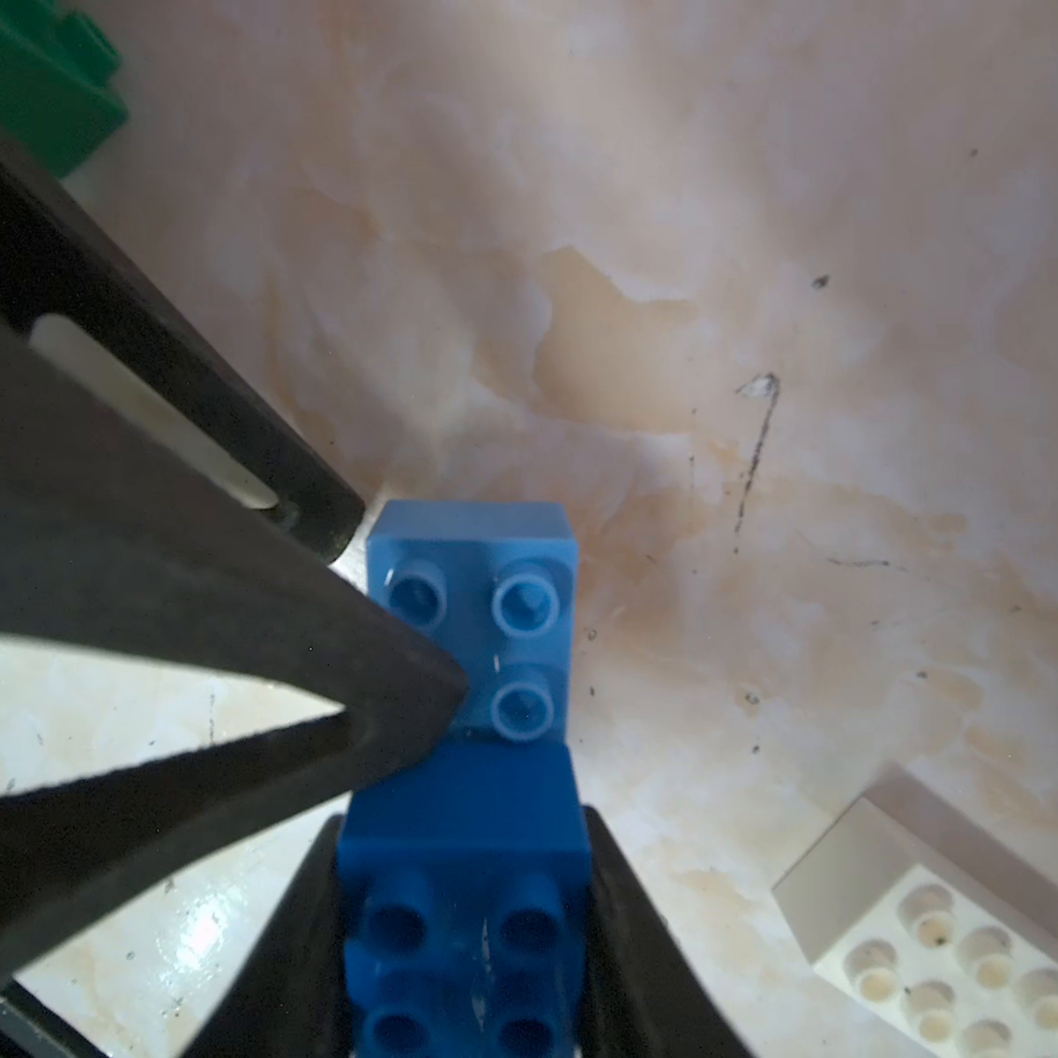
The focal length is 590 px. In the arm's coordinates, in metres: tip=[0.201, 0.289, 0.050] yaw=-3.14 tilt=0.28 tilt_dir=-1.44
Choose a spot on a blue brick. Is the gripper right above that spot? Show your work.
Blue brick: at (471, 567)
Where the gripper would land: (471, 852)
Error right in the image ~ -0.001 m
Error up in the image ~ 0.044 m
Image right, in the arm's axes = (cos(yaw), sin(yaw)) = (cos(-3.14), sin(-3.14)) = (-1.000, -0.002)
Image up, in the arm's axes = (-sin(yaw), cos(yaw)) = (0.002, -1.000)
Move = error right * image right + error up * image up = -0.001 * (-1.000, -0.002) + 0.044 * (0.002, -1.000) = (0.001, -0.044) m
Goal = tip + move = (0.201, 0.289) + (0.001, -0.044) = (0.202, 0.245) m
Distance to move = sqrt(0.001**2 + (-0.044)**2) = 0.044 m
Lined up (within 0.02 m)? 0.044 >= 0.02, so no
